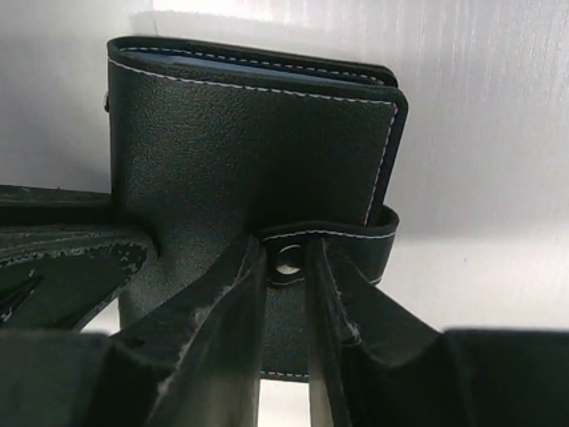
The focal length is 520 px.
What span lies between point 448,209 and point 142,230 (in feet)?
0.309

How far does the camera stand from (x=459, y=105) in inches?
5.71

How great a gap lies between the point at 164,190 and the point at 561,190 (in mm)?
120

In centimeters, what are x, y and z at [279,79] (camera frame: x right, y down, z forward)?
(-0.1, -3.4, 13.1)

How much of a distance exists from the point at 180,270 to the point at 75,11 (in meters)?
0.080

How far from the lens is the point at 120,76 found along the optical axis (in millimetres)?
133

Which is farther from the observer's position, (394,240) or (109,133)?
(394,240)

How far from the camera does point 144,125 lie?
138 millimetres

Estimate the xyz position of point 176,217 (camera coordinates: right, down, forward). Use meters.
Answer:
(-0.031, 0.001, 0.153)

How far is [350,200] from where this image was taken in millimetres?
146

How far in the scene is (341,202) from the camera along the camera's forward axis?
147 millimetres

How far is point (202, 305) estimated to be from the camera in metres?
0.094

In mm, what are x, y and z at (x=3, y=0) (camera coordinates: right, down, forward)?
(-75, -57, 137)

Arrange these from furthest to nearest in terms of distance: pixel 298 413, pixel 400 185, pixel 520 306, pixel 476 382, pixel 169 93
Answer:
1. pixel 298 413
2. pixel 520 306
3. pixel 400 185
4. pixel 169 93
5. pixel 476 382

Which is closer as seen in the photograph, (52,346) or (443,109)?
(52,346)

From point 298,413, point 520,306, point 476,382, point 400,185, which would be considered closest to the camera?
point 476,382

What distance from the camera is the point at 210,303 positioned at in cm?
9.4

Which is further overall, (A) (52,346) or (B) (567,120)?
(B) (567,120)

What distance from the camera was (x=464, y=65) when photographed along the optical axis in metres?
0.139

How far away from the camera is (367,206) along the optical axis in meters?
0.148

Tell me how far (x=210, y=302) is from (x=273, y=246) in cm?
5.6

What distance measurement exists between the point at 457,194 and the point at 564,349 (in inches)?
5.25
